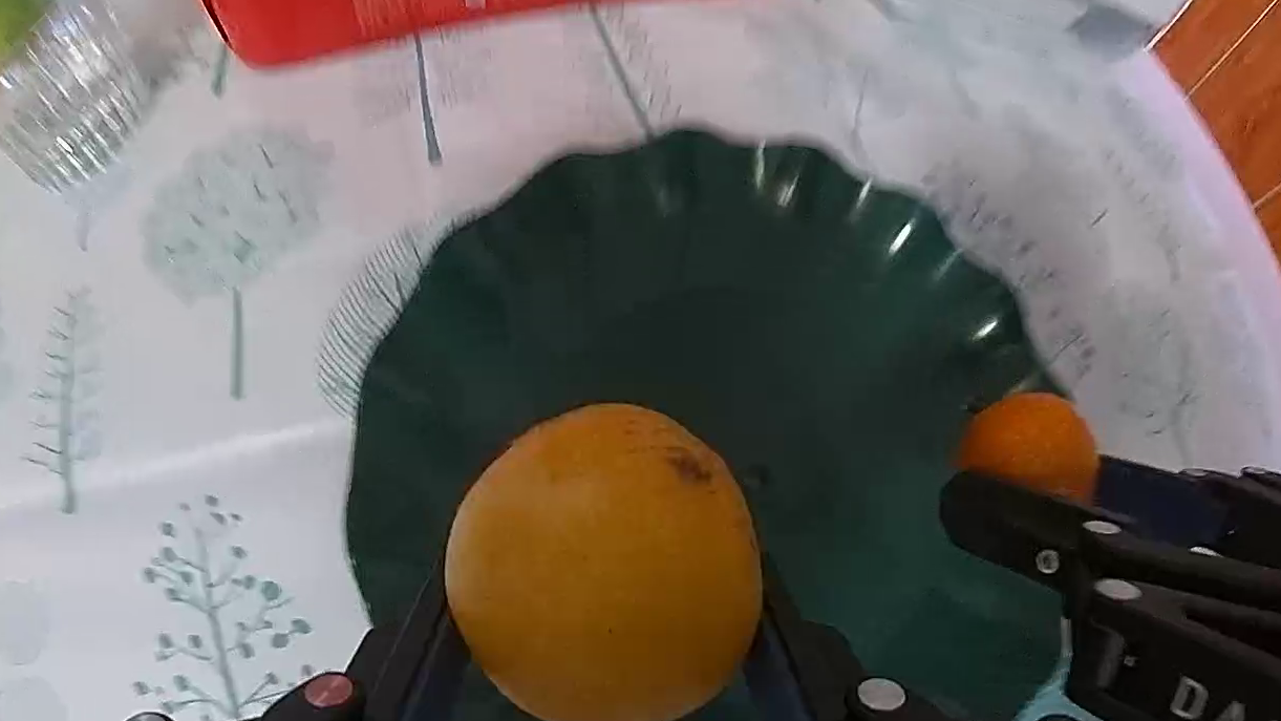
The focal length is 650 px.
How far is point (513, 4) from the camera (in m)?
0.251
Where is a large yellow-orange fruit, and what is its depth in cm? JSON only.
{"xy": [601, 550], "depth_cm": 8.3}
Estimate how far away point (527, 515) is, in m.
0.087
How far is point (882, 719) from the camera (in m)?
0.070
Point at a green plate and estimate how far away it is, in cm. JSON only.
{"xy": [794, 309], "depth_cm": 21.4}
